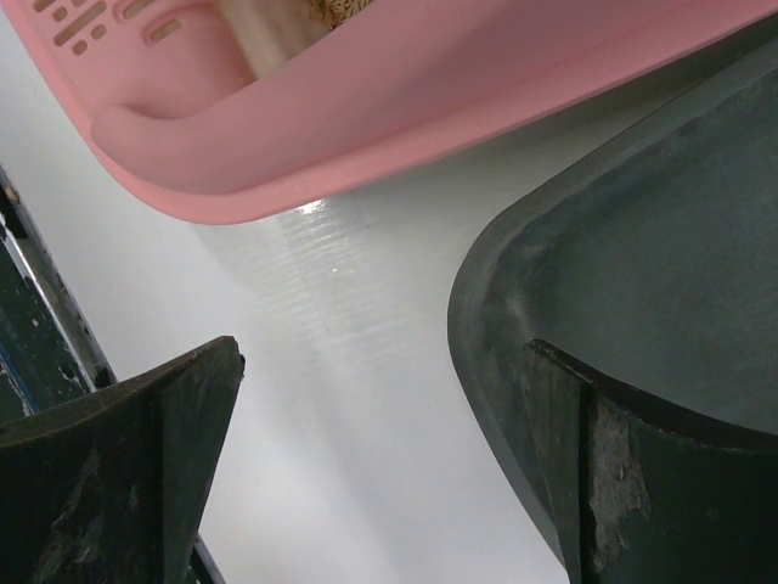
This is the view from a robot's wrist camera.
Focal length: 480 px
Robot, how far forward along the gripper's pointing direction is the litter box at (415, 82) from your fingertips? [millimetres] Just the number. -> 40
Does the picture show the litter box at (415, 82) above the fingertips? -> yes
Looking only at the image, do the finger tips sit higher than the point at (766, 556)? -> yes
